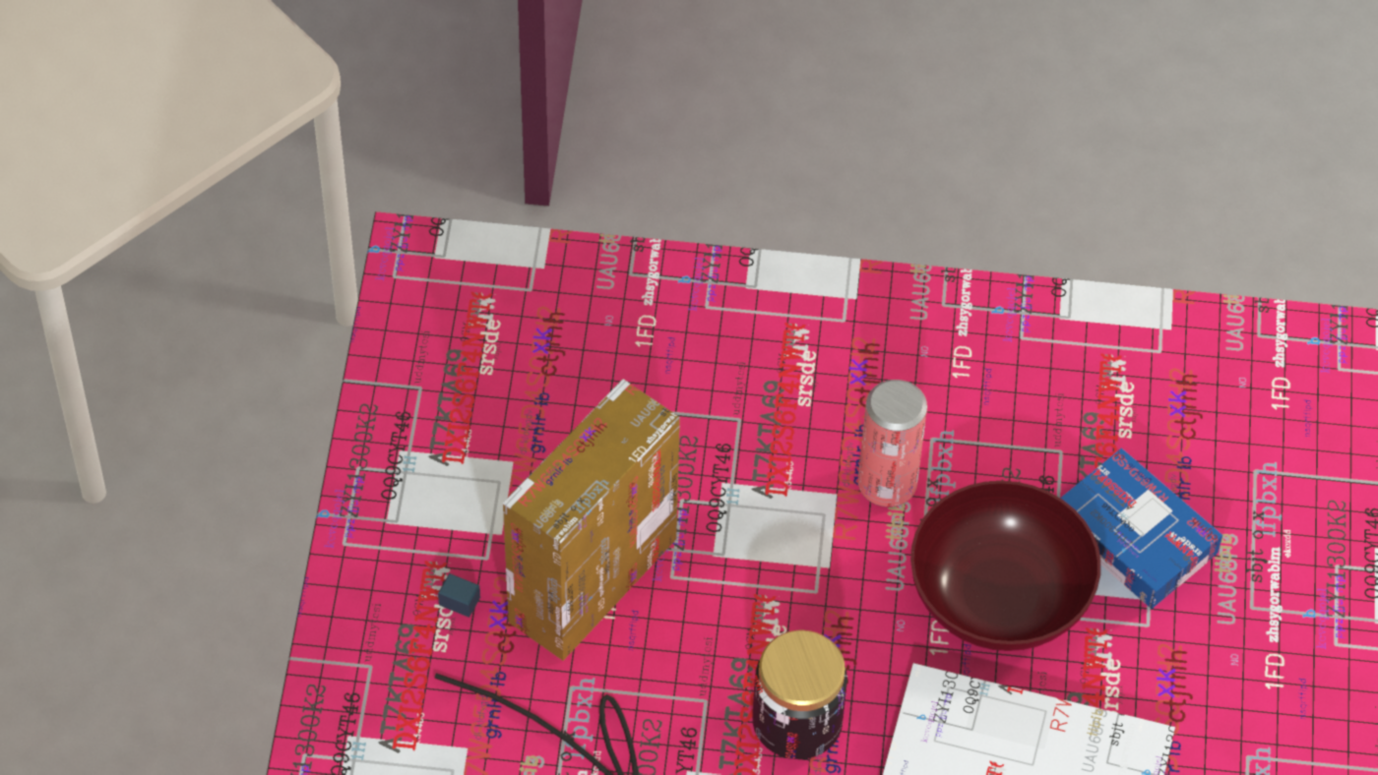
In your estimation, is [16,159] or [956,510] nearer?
[956,510]

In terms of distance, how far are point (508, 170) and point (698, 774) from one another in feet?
5.119

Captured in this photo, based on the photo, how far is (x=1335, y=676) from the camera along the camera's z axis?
3.174m

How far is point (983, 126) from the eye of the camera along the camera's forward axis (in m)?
4.583

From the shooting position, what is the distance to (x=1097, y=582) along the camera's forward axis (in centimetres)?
315.7

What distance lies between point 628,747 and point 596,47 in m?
1.695

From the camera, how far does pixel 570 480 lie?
303.6 centimetres

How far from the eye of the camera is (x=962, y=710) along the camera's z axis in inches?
123.01

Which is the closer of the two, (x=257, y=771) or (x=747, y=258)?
(x=747, y=258)

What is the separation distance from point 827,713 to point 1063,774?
21.1cm

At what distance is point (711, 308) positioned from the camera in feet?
11.085

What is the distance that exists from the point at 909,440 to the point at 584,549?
314 mm

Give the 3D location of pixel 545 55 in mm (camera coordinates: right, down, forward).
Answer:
(-167, -387, 4256)

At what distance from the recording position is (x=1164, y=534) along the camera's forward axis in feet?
10.543

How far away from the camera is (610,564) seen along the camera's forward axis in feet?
10.279

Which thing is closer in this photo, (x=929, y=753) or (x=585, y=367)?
(x=929, y=753)

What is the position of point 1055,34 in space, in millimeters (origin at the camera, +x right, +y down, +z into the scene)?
(469, -451, 4667)
